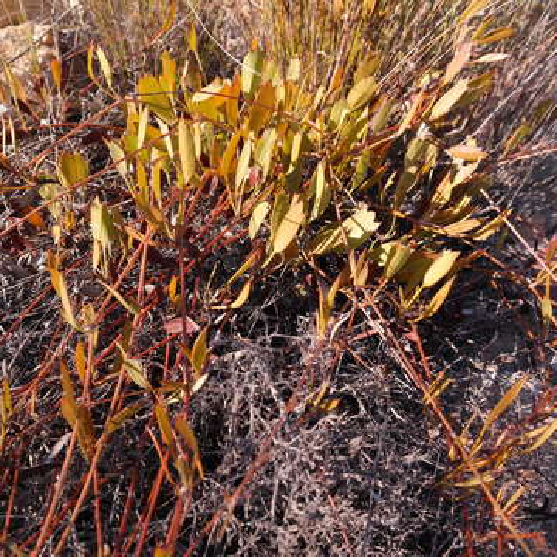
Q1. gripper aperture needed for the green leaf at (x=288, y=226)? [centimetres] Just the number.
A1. 1.9

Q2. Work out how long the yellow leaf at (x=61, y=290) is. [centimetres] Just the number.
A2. 6.7

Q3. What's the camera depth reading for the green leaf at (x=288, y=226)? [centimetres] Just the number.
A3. 78.2

